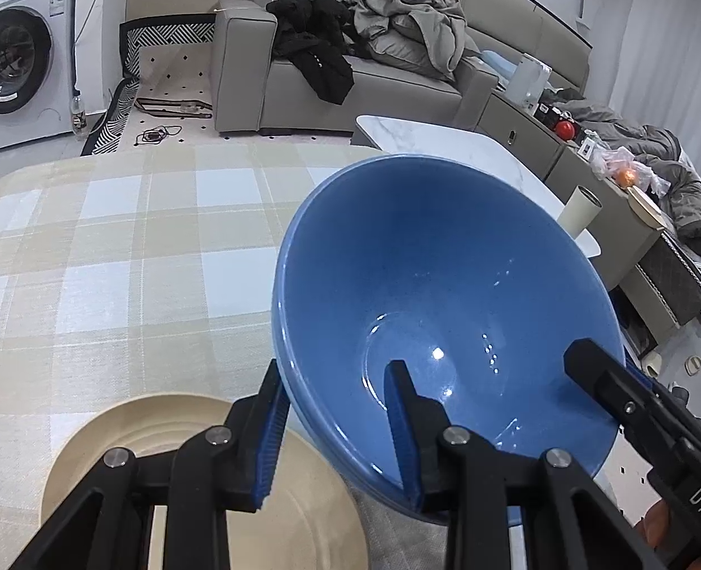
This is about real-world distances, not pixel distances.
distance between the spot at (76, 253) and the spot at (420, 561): 0.522 m.
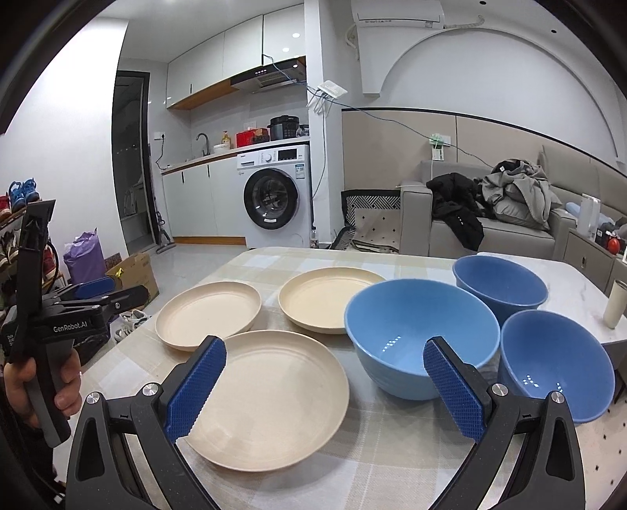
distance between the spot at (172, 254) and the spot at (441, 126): 3.069 m.
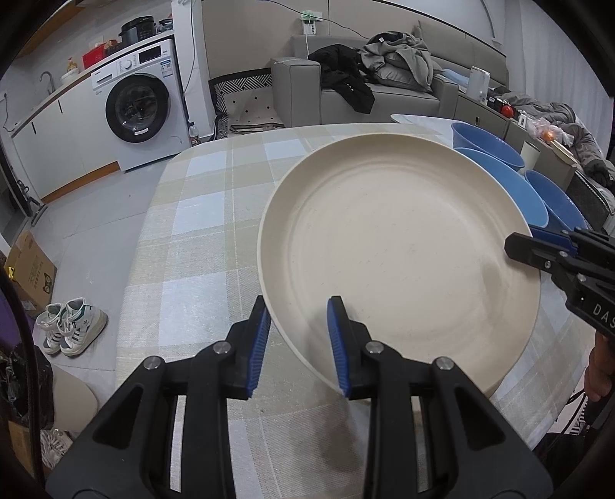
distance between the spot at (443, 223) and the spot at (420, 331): 0.110 m.
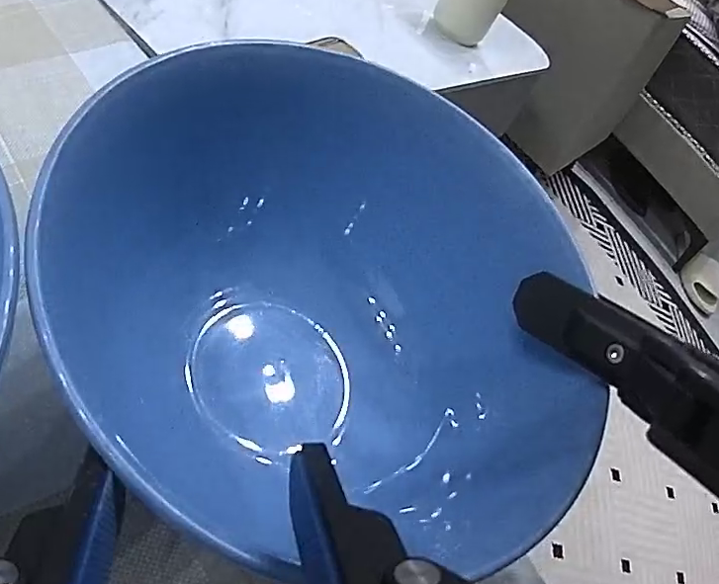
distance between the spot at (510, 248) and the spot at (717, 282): 2.495 m.
